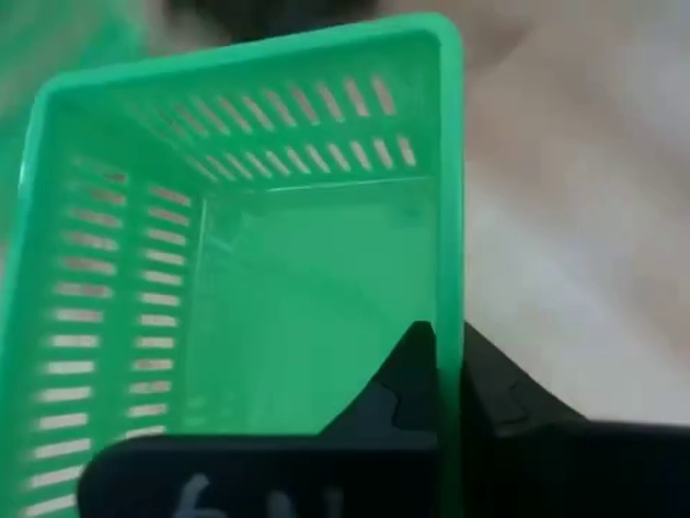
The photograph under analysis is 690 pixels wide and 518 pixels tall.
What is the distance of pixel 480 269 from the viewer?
0.679ft

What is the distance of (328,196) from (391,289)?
0.042 m

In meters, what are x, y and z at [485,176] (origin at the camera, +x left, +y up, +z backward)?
(-0.067, 0.039, -0.216)

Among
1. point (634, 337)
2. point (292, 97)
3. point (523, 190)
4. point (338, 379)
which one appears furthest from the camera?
point (523, 190)

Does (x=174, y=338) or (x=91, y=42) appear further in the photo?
(x=91, y=42)

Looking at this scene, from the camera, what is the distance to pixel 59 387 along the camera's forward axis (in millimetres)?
141

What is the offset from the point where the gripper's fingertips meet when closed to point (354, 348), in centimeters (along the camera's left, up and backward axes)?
(1.6, -1.1, -4.7)

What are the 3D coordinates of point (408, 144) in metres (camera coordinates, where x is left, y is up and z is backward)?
(-0.020, 0.036, -0.144)

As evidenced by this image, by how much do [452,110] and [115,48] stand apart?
298mm

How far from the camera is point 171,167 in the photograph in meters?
0.168

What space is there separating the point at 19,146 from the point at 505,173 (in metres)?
0.311

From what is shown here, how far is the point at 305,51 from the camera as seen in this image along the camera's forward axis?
114 mm

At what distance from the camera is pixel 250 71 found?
12.3 cm

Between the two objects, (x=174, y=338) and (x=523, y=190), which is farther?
(x=523, y=190)

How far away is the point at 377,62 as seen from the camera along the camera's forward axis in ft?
0.375

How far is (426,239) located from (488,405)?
0.307ft

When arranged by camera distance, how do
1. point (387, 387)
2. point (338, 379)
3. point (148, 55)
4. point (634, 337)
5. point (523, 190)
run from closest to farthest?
point (387, 387) < point (338, 379) < point (634, 337) < point (523, 190) < point (148, 55)

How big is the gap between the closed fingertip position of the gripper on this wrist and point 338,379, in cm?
5.6

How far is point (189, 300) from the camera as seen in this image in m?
0.178

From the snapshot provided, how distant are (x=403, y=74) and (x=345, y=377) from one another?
0.311ft

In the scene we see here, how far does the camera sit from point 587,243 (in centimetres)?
19.5

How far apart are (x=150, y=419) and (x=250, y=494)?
0.147m

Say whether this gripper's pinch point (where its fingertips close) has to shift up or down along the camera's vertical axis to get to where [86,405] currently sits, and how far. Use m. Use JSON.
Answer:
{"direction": "down", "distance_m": 0.025}

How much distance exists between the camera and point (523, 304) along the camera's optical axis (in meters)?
0.198

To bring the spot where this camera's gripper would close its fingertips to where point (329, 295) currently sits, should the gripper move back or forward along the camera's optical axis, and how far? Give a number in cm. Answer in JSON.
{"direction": "forward", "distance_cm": 5.4}

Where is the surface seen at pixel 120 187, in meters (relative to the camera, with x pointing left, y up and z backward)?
(0.073, 0.023, -0.158)

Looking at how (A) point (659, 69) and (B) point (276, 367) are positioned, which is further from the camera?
(A) point (659, 69)
